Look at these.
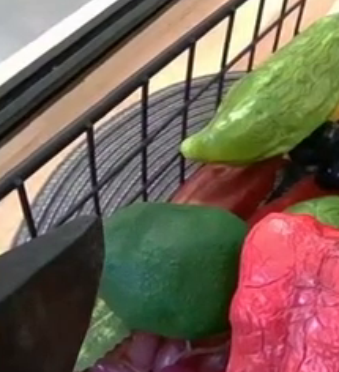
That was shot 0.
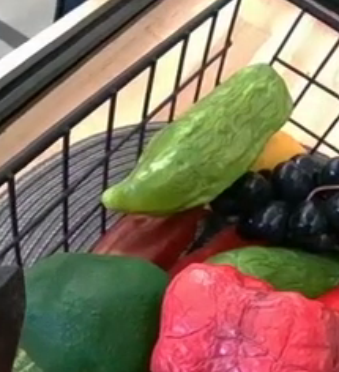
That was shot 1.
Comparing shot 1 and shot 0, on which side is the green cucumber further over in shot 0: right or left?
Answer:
right
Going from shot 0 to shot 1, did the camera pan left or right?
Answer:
right
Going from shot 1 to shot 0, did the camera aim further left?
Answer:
yes
